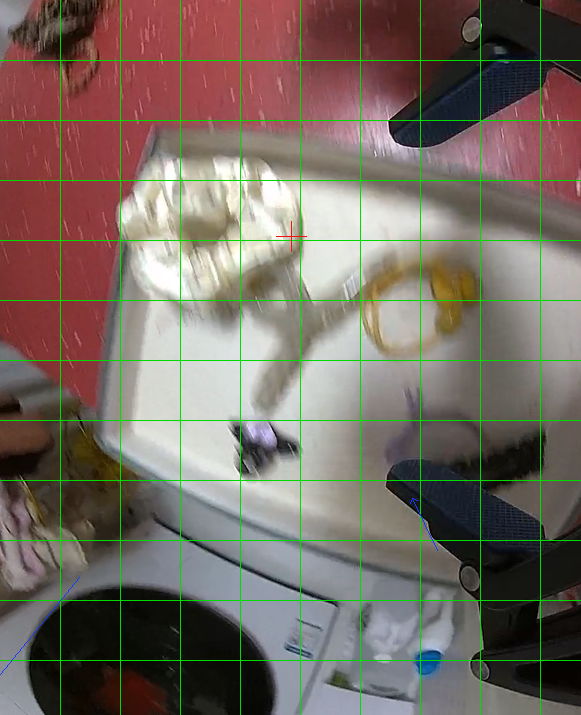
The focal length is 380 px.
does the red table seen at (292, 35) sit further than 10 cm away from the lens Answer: yes
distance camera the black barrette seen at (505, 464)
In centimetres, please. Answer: about 17.8 cm
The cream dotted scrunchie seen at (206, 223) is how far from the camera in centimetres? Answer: about 17.9 cm
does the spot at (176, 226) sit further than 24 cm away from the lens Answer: no
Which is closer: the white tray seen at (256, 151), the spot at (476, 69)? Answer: the spot at (476, 69)
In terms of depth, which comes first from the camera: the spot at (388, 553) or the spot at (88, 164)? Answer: the spot at (388, 553)
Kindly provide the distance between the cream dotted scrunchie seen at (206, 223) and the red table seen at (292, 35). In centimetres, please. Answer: about 14.7 cm
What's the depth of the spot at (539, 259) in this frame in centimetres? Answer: about 16.4 cm
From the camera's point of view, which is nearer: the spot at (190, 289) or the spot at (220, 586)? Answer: the spot at (190, 289)
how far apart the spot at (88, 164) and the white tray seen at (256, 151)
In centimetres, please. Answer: about 16.2 cm
